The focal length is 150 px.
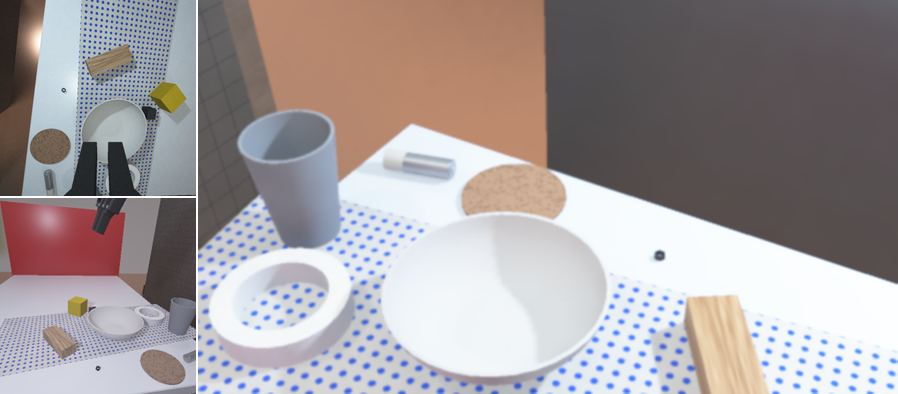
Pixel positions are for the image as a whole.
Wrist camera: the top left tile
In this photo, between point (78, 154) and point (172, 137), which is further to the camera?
point (172, 137)

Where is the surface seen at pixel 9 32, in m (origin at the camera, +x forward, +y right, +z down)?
(0.904, -0.544, -0.402)

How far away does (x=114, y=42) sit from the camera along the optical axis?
36.3cm

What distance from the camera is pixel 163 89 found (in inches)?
15.10

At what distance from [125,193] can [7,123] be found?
1325mm

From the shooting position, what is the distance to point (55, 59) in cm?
34.5

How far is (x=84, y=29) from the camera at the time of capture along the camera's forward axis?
1.125 feet

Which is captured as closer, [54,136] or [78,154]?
[54,136]

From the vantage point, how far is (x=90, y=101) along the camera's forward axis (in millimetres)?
383

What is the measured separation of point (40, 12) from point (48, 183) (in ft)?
3.624

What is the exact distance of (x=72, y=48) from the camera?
347 millimetres

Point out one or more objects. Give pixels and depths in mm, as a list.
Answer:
- battery [49,182]: 386 mm
- nut [62,88]: 357 mm
- coaster [49,146]: 383 mm
- block [108,60]: 341 mm
- bowl [115,126]: 409 mm
- cube [167,96]: 364 mm

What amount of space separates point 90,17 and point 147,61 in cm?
18.5

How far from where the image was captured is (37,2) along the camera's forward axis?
3.386ft

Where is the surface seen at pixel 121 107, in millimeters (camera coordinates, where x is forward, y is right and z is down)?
(392, 65, 27)

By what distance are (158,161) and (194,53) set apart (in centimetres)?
34.9

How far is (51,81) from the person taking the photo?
35.3 centimetres
